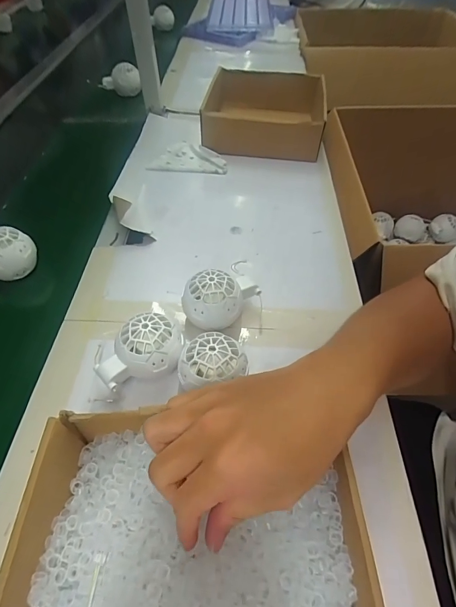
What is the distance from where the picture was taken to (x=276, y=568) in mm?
224

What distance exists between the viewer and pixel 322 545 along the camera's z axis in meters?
0.226

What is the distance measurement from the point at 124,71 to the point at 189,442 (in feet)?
2.672

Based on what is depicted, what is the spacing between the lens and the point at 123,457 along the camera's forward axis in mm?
268

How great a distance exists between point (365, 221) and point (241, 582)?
0.453 metres

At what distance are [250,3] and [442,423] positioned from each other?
1.395 m

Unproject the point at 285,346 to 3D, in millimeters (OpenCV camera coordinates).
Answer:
(61, 45, 379)

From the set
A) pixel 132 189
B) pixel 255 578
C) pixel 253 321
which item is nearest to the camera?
pixel 255 578

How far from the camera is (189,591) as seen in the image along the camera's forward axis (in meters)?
0.221

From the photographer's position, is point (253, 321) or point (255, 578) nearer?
point (255, 578)

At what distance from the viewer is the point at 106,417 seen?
267 millimetres

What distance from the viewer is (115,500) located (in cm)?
24.6

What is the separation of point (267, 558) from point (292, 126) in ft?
1.817

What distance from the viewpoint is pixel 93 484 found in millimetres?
264

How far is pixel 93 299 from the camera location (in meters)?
0.409

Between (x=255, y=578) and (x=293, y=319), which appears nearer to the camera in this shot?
(x=255, y=578)

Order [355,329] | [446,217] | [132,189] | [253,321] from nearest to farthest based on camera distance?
[355,329] → [253,321] → [132,189] → [446,217]

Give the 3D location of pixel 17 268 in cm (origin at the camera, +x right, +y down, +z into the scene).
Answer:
(-25.2, -4.2, 42.7)

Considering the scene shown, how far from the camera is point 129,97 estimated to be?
75.8cm

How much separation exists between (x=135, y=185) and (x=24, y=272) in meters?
0.201

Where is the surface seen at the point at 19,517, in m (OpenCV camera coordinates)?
(-0.125, 0.129, 0.215)

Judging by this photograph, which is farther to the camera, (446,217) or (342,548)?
(446,217)

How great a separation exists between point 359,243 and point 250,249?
14.7 cm
